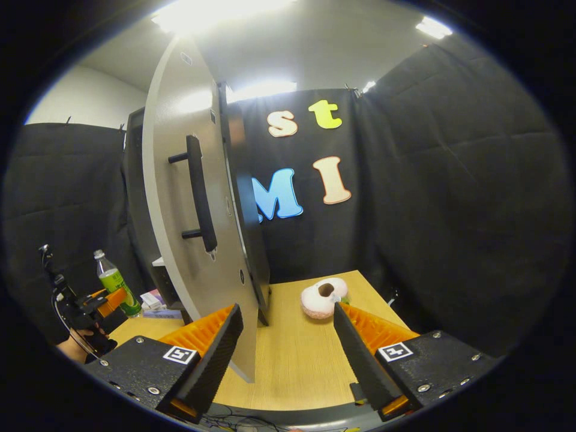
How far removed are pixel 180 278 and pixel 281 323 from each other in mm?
606

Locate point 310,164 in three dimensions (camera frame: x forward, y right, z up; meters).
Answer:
(1.060, 0.129, 0.339)

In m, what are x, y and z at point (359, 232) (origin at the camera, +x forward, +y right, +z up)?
(1.042, 0.412, -0.106)

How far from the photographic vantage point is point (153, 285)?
880 millimetres

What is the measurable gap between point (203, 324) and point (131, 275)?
1220 millimetres

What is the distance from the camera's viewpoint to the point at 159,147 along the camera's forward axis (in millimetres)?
147

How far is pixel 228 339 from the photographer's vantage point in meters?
0.10

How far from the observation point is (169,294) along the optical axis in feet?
1.83

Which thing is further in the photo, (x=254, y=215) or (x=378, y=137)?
(x=378, y=137)

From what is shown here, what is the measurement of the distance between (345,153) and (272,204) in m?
0.56

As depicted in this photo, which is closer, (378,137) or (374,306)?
(374,306)

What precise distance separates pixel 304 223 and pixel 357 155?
568 millimetres

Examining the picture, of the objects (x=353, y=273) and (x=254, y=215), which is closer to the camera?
(x=254, y=215)

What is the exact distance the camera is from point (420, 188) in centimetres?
69.1

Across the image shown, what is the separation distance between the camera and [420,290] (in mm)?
675

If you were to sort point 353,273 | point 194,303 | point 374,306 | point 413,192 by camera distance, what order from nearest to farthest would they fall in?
1. point 194,303
2. point 374,306
3. point 413,192
4. point 353,273

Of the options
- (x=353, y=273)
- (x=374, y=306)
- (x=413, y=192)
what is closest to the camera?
(x=374, y=306)

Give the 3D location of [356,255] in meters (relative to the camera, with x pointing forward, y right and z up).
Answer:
(1.043, 0.400, -0.258)

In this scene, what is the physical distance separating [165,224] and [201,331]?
115 millimetres

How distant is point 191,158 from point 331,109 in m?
1.22

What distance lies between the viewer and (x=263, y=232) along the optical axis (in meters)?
1.05

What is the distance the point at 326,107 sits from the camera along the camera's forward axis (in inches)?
42.11

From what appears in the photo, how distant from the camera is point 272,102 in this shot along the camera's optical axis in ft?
3.53
